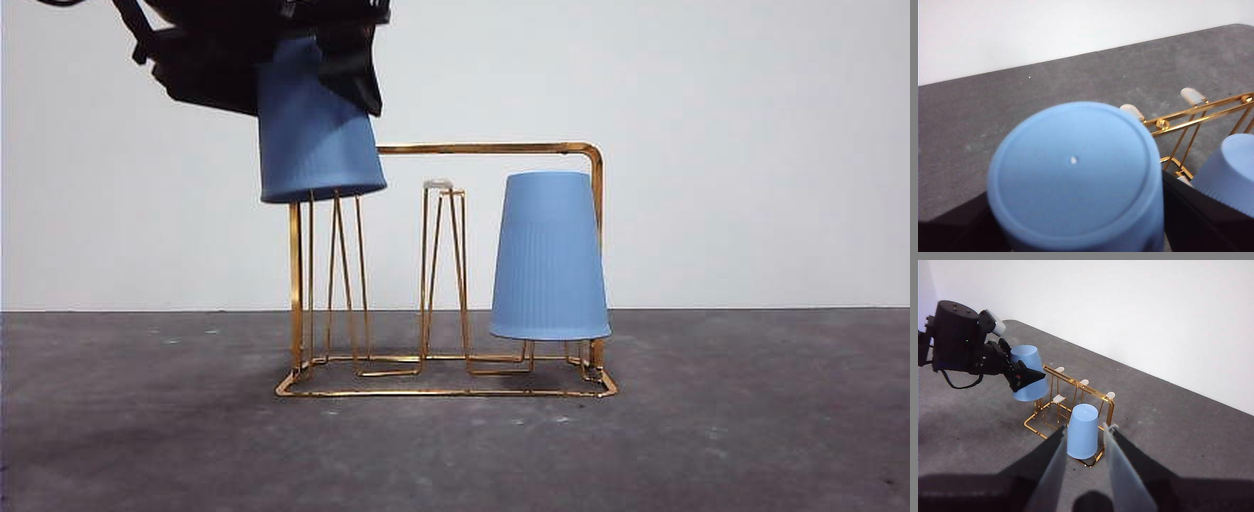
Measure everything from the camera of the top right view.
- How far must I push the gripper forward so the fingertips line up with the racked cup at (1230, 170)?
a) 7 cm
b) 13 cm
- a
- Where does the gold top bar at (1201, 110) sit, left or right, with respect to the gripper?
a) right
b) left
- a
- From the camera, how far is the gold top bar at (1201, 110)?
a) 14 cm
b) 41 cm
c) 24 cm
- c
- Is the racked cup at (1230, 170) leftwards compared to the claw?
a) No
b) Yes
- a
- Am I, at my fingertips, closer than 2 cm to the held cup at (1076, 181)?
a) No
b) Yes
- a
